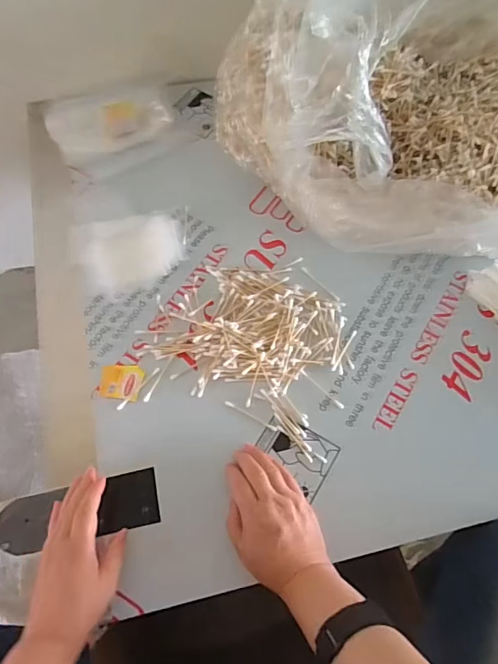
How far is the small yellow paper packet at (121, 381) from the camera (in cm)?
58.7
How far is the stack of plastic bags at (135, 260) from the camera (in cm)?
66.2
